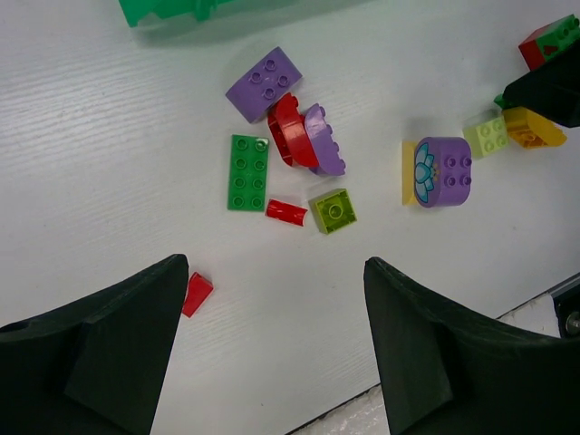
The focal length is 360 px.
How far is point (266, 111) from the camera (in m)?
0.307
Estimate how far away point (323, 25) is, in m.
0.314
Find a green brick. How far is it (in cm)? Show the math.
Pixel: (248, 162)
Endpoints: (246, 210), (250, 137)
Span in pixels = sqrt((250 - 246)^2 + (210 - 137)^2) = 73 px
Actual span ≈ 6.2 cm
Distance from the camera = focal length * actual span / span in pixels = 360 * 6.2 / 73 = 30.6 cm
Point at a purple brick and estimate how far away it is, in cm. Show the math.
Pixel: (275, 74)
Endpoints: (238, 109), (289, 60)
Span in pixels = sqrt((289 - 238)^2 + (109 - 60)^2) = 71 px
Actual span ≈ 5.8 cm
Distance from the camera = focal length * actual span / span in pixels = 360 * 5.8 / 71 = 29.4 cm
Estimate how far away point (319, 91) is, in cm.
31.9
